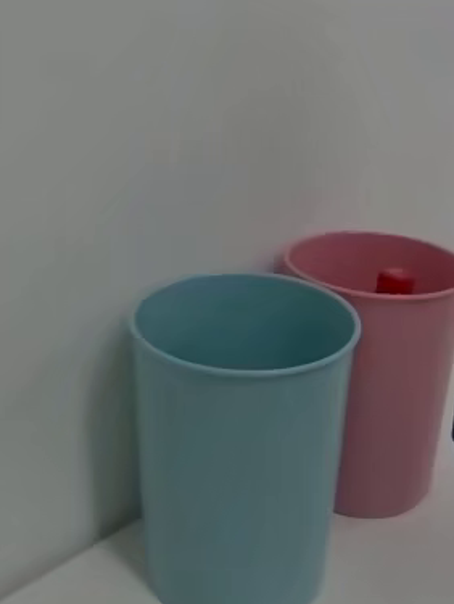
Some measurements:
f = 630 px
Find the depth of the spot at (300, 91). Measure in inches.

21.7

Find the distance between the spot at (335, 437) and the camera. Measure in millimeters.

461

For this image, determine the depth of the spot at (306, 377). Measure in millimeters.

402

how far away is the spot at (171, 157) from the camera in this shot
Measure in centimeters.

48.1

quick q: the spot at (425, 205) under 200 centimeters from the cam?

yes

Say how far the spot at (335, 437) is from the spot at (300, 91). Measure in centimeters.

29.8

